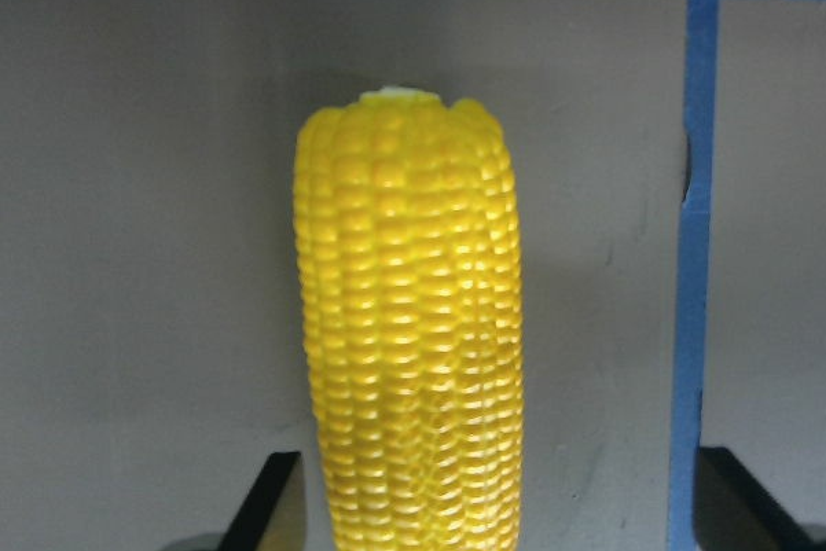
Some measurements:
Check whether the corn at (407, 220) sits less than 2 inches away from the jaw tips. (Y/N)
N
